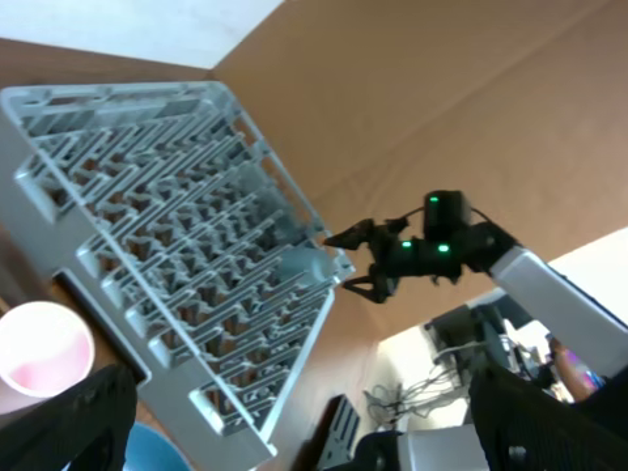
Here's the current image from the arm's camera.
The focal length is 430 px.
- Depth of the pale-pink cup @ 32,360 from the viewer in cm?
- 35.5 cm
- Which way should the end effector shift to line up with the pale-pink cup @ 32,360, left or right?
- left
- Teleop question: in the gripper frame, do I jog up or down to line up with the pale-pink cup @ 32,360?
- down
